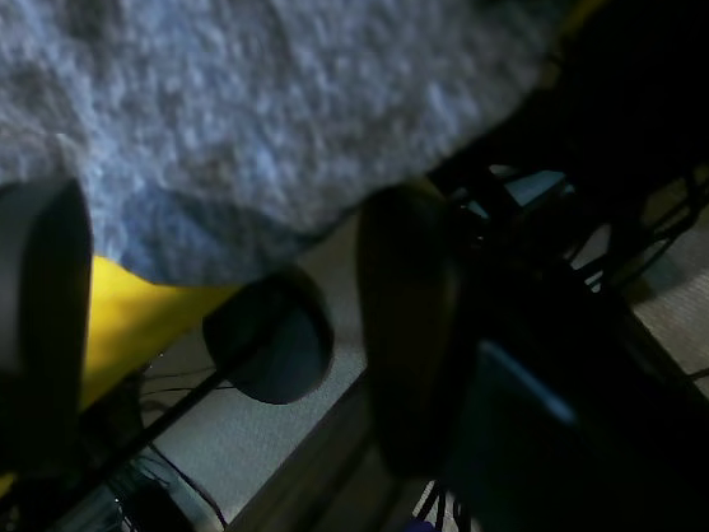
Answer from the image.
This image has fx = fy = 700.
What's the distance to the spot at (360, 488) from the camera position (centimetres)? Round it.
Around 36 cm.
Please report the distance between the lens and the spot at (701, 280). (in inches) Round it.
Around 31 in.
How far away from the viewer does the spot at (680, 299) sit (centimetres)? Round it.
Around 80 cm.
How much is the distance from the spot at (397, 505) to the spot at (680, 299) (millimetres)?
Around 546 mm.
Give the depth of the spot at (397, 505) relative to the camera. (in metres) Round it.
Around 0.37 m.
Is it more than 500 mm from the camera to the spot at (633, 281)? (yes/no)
Yes.
